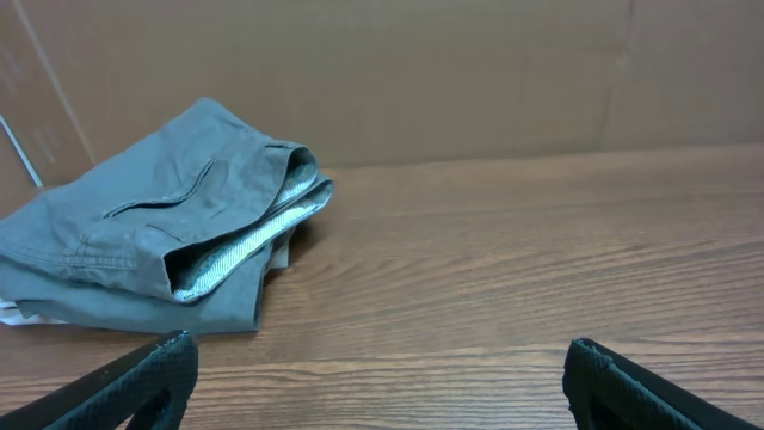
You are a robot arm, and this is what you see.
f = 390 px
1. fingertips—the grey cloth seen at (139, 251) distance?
about 26.2 centimetres
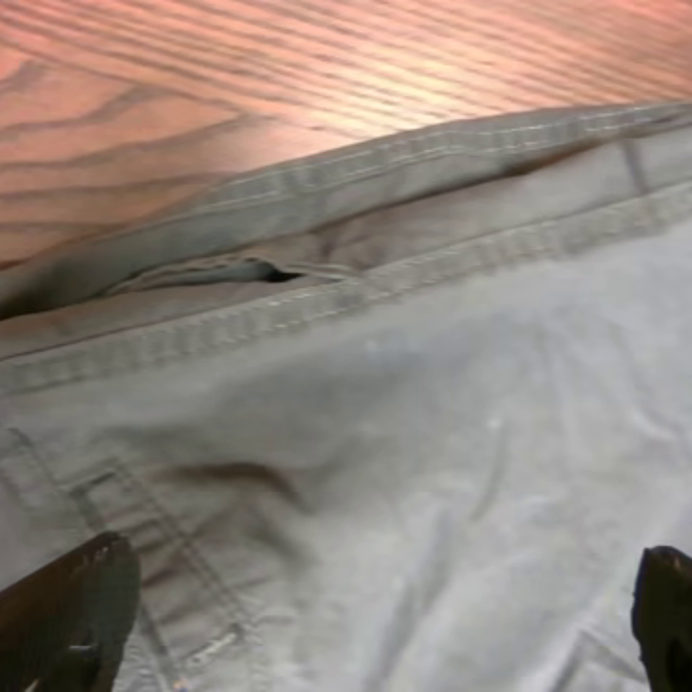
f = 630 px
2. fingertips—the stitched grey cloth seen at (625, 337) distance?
about 17.8 centimetres
